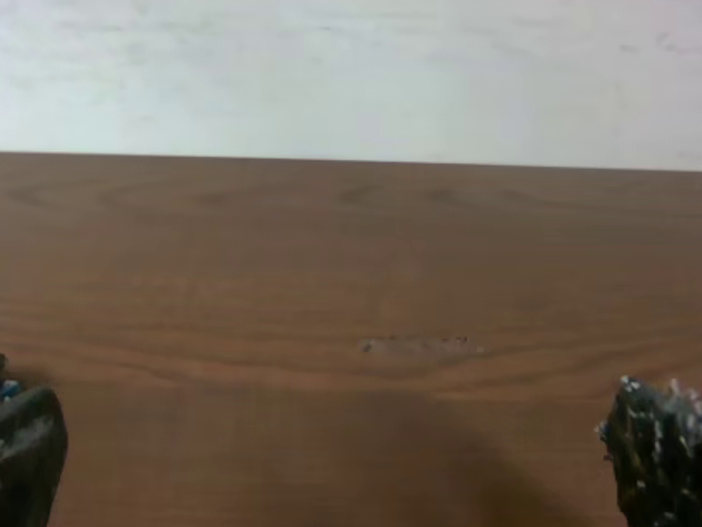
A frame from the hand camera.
The z-distance from the camera to the surface at [394, 150] is 0.600 m.
The distance of the surface at [282, 389] from the surface at [582, 20] is about 0.456 m.
Checking the surface at [582, 20] against the surface at [282, 389], the one with less depth is the surface at [282, 389].
For the surface at [34, 115] versus the surface at [392, 512], the deeper object is the surface at [34, 115].
From where the picture was taken, the surface at [7, 180] is about 0.544 m away.
The surface at [672, 142] has a depth from the camera of 0.595 m.
